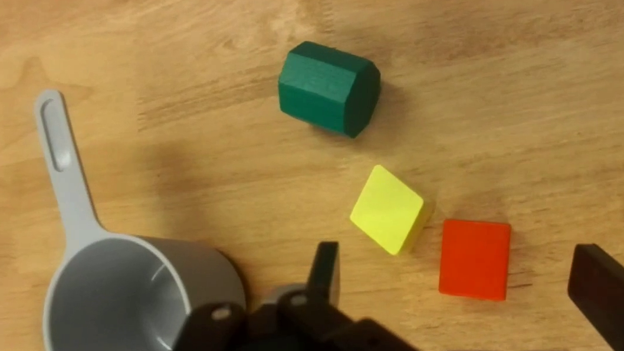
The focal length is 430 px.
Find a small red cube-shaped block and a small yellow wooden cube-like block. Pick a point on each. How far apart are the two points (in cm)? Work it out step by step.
Small red cube-shaped block: at (475, 239), depth ≈ 18.2 cm
Small yellow wooden cube-like block: at (388, 214), depth ≈ 19.1 cm
Gap in the image plane ≈ 3.8 cm
Depth gap = 19.1 − 18.2 = 0.9 cm
Total distance = √(gap in the image plane² + depth gap²) = √(3.8² + 0.9²) = 3.9 cm
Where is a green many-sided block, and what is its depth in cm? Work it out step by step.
Position in the image: (328, 89)
Edge pixels: (281, 72), (375, 103)
Apparent span = √((375 − 281)² + (103 − 72)²) = 99 px
True span ≈ 4.9 cm
Depth = focal length × true span / apparent span = 430 × 4.9 / 99 = 21.3 cm
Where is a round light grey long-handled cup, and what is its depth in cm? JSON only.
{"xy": [131, 281], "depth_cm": 24.8}
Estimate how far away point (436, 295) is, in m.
0.219
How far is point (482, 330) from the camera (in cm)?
21.3
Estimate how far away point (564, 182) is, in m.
0.205
